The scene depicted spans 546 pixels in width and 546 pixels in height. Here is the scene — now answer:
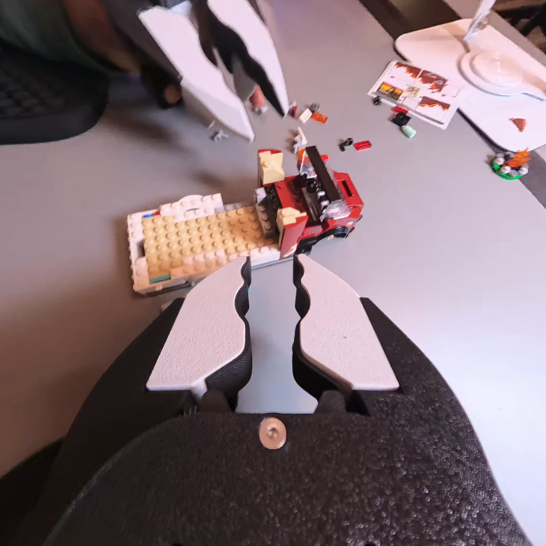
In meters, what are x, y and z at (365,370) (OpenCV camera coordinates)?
(0.027, 0.028, 0.067)

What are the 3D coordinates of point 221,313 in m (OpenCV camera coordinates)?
(-0.019, 0.015, 0.086)

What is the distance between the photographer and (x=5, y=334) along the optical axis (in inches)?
6.43

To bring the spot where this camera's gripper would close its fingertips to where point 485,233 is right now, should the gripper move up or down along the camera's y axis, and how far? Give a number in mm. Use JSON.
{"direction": "up", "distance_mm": 29}

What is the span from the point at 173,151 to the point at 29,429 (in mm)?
242

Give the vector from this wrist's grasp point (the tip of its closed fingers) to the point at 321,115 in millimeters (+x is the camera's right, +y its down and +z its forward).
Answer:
(54, -165, 108)

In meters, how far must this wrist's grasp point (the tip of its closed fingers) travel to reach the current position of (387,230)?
0.13

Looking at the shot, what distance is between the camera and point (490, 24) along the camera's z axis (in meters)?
0.34

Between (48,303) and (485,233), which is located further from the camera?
(485,233)

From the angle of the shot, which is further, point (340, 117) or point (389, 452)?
point (340, 117)

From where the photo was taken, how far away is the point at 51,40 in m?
0.21

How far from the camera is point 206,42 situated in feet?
0.60

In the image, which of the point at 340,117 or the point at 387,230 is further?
the point at 340,117

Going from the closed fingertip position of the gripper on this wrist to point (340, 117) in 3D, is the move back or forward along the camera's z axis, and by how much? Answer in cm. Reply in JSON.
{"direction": "forward", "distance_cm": 11.4}

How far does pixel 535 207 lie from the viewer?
0.23 meters

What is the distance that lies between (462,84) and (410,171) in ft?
0.54

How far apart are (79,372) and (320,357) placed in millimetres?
177

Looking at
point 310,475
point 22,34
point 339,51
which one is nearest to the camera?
point 310,475

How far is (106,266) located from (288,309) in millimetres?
151

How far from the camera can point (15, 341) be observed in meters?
0.16

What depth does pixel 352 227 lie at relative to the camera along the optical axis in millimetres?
194

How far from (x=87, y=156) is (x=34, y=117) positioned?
0.05 metres

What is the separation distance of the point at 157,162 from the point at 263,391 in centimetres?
22.7

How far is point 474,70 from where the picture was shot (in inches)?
11.24

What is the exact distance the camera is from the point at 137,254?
17.4cm

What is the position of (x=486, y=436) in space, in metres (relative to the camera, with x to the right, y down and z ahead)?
(0.147, 0.113, 0.158)

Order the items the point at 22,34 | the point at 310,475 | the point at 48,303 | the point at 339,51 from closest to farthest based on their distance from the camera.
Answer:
the point at 310,475
the point at 48,303
the point at 22,34
the point at 339,51
